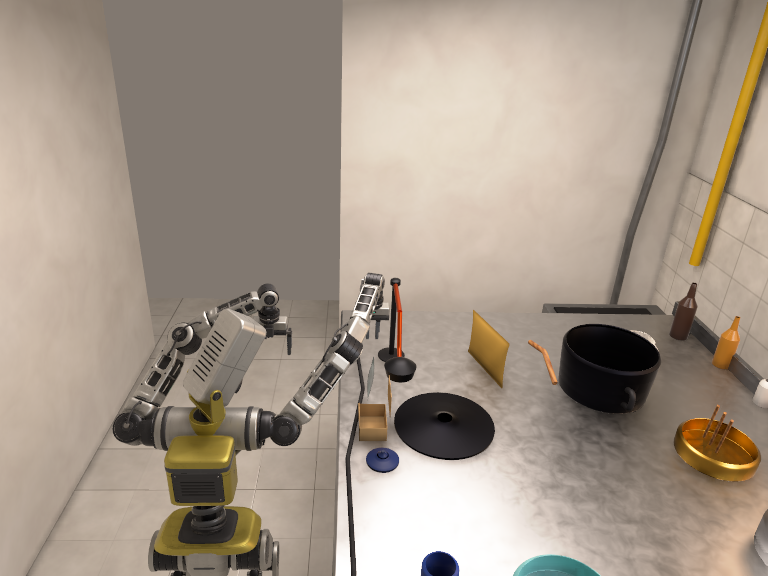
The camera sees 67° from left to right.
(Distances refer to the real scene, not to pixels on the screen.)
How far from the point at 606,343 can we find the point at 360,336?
1287mm

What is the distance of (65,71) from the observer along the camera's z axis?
9.023ft

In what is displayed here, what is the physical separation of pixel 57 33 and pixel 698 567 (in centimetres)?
326.7

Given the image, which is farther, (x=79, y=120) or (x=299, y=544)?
(x=79, y=120)

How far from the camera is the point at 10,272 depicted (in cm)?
232.9

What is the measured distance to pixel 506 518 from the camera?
5.889 ft

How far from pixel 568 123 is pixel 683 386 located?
168.6 centimetres

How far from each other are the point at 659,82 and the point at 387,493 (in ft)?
9.292

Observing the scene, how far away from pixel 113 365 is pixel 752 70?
149.67 inches

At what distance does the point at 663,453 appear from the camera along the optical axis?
209.2cm

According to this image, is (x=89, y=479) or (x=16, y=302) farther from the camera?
(x=89, y=479)

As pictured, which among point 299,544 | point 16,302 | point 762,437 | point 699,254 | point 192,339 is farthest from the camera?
point 699,254

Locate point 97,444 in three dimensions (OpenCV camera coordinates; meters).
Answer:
(-1.569, 0.857, 3.178)

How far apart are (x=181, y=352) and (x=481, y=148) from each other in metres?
2.293

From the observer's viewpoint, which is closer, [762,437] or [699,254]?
[762,437]

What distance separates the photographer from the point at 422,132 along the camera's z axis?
3394 mm

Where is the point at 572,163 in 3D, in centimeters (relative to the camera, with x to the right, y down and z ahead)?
(114.4, -75.5, 352.2)

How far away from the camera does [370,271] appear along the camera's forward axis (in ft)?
12.386

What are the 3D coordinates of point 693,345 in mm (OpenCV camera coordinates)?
(1486, 276, 2788)

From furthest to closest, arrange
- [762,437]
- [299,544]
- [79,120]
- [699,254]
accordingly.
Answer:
1. [699,254]
2. [79,120]
3. [299,544]
4. [762,437]

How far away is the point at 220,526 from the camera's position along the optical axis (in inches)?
66.88

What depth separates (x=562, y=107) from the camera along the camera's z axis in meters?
3.371

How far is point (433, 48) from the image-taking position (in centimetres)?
319.4
